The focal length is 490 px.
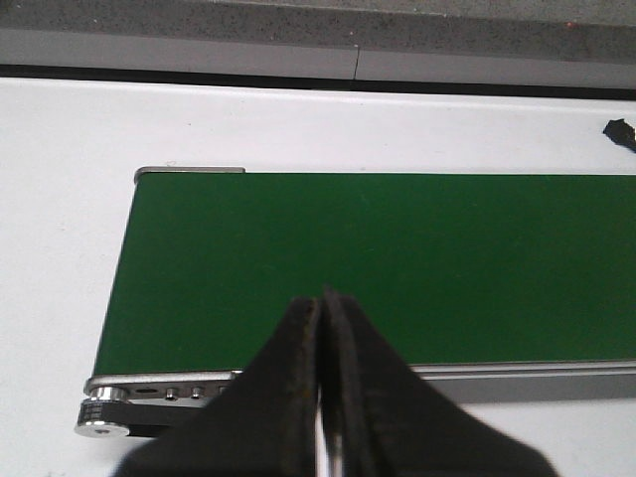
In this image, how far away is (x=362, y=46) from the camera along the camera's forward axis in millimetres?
494

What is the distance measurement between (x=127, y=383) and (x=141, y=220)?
4.36 inches

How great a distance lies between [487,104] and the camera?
1.770 feet

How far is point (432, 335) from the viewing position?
0.29 m

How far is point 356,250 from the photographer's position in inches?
12.85

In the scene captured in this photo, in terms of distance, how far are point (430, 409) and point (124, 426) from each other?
0.23 metres

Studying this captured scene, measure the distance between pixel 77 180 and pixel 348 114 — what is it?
0.27m

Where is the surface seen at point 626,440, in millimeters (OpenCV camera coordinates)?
(206, 150, 327)

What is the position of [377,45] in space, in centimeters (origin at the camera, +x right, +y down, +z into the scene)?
(5.9, -17.2, 49.3)

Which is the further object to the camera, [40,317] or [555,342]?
[40,317]

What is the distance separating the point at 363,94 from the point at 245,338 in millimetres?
336

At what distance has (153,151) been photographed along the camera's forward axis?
0.46 meters

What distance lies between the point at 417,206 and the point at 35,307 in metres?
0.29

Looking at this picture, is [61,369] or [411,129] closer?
[61,369]

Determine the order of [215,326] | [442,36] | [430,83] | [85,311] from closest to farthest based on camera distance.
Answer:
[215,326]
[85,311]
[442,36]
[430,83]

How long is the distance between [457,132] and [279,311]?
1.010 feet

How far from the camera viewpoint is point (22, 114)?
477 mm

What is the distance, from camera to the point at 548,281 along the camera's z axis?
1.054 ft

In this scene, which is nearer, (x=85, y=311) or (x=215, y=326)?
(x=215, y=326)

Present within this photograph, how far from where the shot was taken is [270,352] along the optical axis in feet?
0.29

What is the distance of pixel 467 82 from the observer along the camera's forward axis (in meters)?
0.55

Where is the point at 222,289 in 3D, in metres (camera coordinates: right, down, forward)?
(-0.060, 0.045, 0.302)

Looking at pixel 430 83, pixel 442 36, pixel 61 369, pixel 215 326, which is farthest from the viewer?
pixel 430 83
